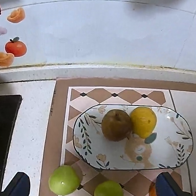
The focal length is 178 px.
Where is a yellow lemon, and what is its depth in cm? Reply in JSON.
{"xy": [143, 121], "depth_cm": 35.8}
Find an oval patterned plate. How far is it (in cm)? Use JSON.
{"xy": [174, 156], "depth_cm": 36.9}
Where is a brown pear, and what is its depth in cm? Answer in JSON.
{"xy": [116, 125], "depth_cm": 35.4}
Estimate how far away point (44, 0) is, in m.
0.304
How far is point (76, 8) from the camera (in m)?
0.327
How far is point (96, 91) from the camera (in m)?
0.479
